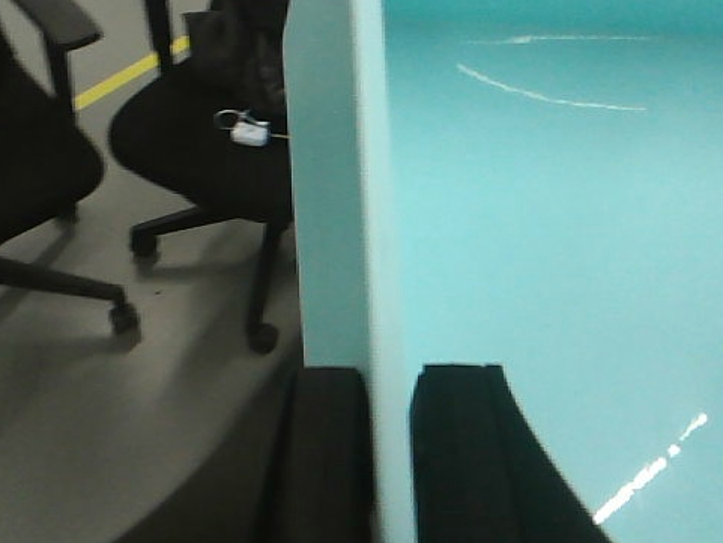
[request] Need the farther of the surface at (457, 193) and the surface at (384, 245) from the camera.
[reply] the surface at (457, 193)
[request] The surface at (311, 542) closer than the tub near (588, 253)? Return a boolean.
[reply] true
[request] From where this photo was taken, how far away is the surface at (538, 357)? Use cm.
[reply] 21.0 centimetres
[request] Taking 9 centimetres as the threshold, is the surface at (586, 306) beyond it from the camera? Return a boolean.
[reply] true
